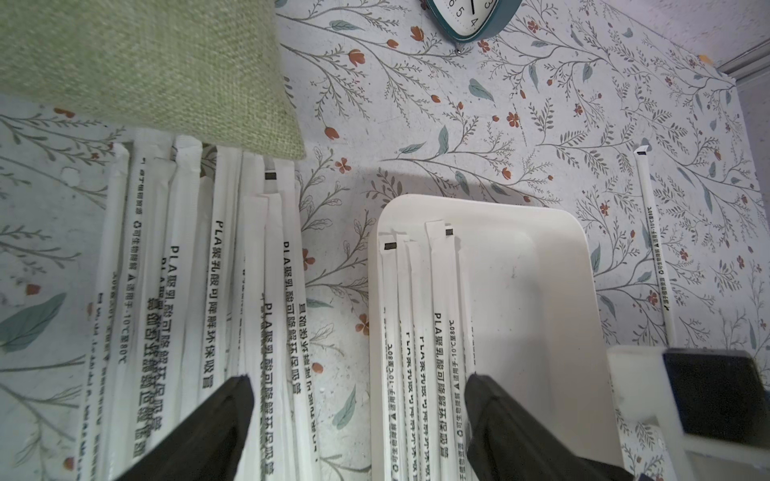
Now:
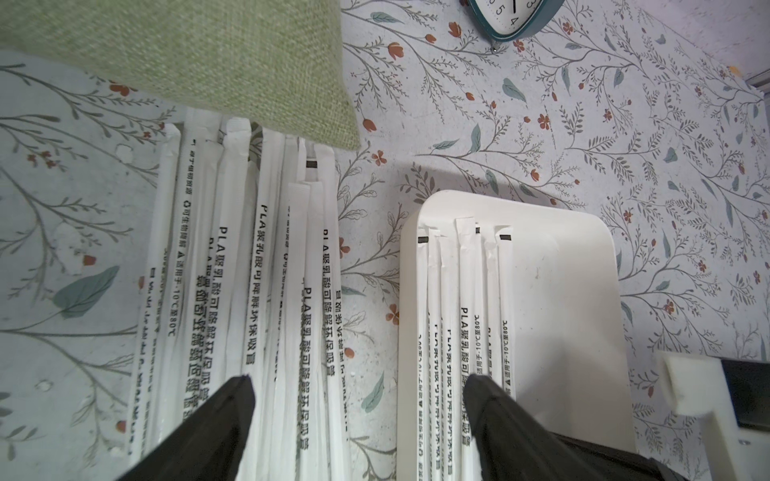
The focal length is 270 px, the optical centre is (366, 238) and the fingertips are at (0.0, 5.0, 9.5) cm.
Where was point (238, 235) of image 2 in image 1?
[191, 253]
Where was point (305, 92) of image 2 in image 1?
[236, 103]
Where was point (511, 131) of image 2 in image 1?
[479, 131]
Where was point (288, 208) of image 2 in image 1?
[245, 222]
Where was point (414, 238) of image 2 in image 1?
[378, 245]
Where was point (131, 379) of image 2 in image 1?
[79, 412]
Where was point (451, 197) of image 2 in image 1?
[414, 201]
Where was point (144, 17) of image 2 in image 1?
[54, 36]
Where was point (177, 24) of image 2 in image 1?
[88, 41]
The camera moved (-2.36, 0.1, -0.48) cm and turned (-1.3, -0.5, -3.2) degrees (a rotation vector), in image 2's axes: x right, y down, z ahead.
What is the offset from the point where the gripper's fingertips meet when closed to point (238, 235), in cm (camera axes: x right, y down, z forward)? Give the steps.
Same point in image 1: (191, 253)
Lens distortion: small
With the camera's turn undone = (191, 253) rotated by (1.3, 0.5, 3.2) degrees = (194, 237)
Disparity in x = 194 − 238 = -44 px
Pixels from centre = 194 − 366 = -172 px
Depth = (focal length × move right − pixels from centre × move ahead) / disparity = (270 × (-2.36) − (-172) × (-0.48)) / (-44) = (-637.2 − 82.56) / (-44) = -719.76 / (-44) = 16.4 cm
Right of the camera = (x − centre x) × depth / focal length = (238 − 366) × 16.4 / 270 = -7.8 cm
Down from the camera = (y − centre y) × depth / focal length = (235 − 238) × 16.4 / 270 = -0.2 cm
Offset = (right, down, depth) − fingertips = (-7.8, -0.2, 16.4) − (0.0, 5.0, 9.5) = (-7.8, -5.2, 6.9) cm
If I closed now, would that point be between the fingertips? no
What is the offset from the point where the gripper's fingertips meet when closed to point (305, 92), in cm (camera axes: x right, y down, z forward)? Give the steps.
Same point in image 1: (236, 103)
Lens distortion: small
With the camera's turn undone = (236, 103) rotated by (1.3, 0.5, 3.2) degrees = (245, 89)
Disparity in x = 245 − 305 = -60 px
Pixels from centre = 245 − 366 = -121 px
Depth = (focal length × move right − pixels from centre × move ahead) / disparity = (270 × (-2.36) − (-121) × (-0.48)) / (-60) = (-637.2 − 58.08) / (-60) = -695.28 / (-60) = 11.6 cm
Right of the camera ≈ -2.6 cm
Down from the camera ≈ -5.9 cm
Offset = (right, down, depth) − fingertips = (-2.6, -5.9, 11.6) − (0.0, 5.0, 9.5) = (-2.6, -10.9, 2.1) cm
If I closed now, would that point be between the fingertips? no
